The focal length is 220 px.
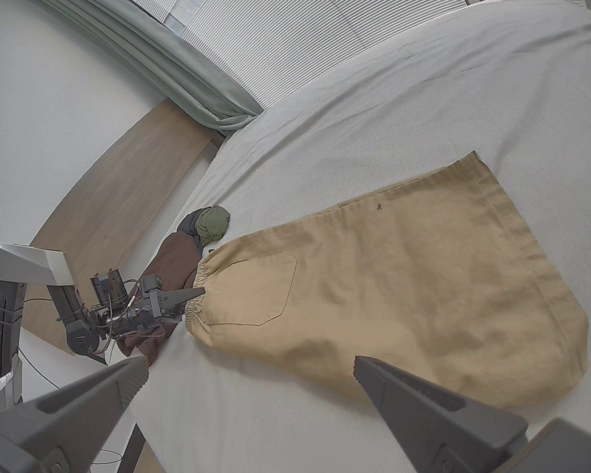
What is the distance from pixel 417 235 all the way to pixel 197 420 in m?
0.37

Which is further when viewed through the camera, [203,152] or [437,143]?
[203,152]

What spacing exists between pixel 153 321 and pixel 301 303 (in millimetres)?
241

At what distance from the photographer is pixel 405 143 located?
0.33 meters

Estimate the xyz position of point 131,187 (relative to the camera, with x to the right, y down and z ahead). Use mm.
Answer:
(-774, -247, 872)

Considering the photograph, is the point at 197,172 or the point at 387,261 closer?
the point at 387,261

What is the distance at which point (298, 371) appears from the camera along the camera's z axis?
0.659 ft

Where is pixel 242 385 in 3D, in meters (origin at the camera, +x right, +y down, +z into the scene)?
(-0.061, 0.191, 0.243)

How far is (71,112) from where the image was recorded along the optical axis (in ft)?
2.23

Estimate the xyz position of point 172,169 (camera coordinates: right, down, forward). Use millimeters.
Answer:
(-652, -375, 1062)

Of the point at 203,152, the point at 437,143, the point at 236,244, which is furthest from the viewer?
the point at 203,152

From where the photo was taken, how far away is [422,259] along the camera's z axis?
0.717 ft

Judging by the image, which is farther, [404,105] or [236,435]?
[404,105]

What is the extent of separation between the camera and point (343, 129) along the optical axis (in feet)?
1.57

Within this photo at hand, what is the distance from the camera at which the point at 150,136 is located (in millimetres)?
990

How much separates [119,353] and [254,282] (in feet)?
2.06

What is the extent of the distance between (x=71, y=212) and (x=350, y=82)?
3.930 feet

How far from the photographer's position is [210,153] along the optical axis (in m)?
1.36

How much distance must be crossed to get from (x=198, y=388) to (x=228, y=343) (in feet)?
0.40

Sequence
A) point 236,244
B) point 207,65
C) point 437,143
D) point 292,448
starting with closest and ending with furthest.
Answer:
point 292,448 → point 437,143 → point 236,244 → point 207,65

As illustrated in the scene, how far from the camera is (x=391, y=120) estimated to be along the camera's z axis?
392mm

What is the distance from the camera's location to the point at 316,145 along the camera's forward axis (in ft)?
1.68

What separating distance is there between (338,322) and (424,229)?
137 millimetres
